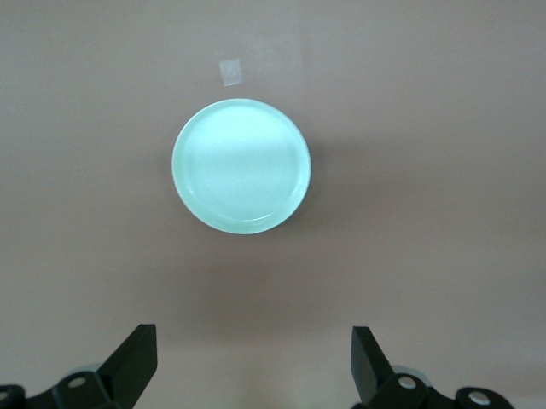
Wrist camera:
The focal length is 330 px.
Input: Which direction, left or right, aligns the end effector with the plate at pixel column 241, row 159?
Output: Left
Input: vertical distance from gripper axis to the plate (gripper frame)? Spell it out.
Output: Ten centimetres up
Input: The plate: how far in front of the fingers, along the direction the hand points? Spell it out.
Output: Thirty centimetres
